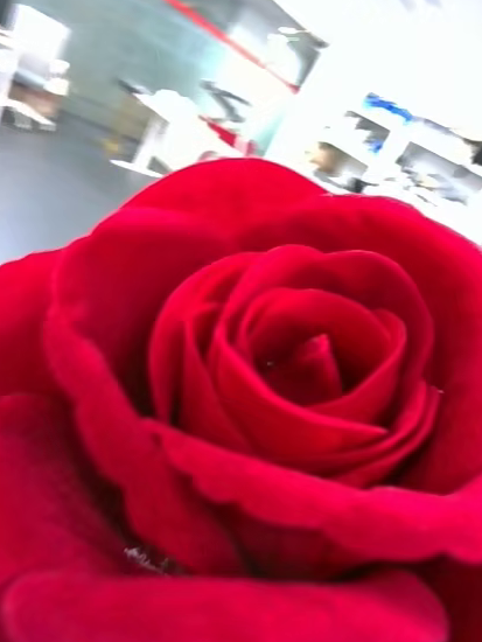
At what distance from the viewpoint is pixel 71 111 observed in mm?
5449

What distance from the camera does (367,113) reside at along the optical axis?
229.23 inches

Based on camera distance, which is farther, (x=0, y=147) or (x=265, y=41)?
(x=265, y=41)

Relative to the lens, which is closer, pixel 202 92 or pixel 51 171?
pixel 51 171

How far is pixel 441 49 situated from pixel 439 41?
126 mm

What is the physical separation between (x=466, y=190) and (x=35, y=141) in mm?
4639

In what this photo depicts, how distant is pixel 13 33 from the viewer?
13.504 feet

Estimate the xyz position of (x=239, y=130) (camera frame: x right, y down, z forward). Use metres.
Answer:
(-0.015, -2.578, 6.158)

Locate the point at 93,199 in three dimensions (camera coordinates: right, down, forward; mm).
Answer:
(-1256, -1045, 3919)

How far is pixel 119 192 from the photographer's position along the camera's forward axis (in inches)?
172.96

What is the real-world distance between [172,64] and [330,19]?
1.953 m

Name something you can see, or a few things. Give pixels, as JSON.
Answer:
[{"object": "bloom", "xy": [262, 414]}]

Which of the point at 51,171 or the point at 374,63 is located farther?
the point at 374,63

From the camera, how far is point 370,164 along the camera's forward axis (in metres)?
5.885

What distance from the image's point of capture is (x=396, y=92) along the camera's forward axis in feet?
18.451

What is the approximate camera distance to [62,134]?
5016 millimetres

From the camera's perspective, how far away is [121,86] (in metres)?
5.480

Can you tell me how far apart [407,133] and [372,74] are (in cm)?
93.8
